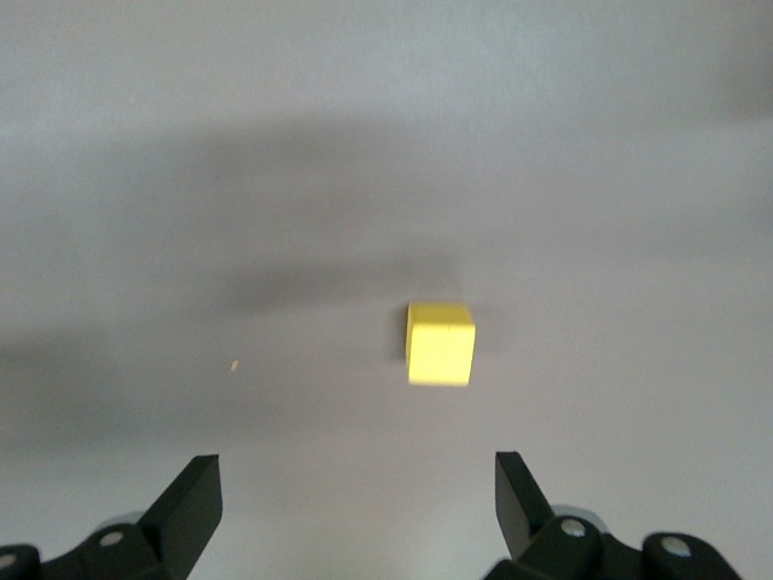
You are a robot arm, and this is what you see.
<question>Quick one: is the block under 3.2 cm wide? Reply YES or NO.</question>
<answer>NO</answer>
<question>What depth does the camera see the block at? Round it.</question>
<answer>37 cm</answer>
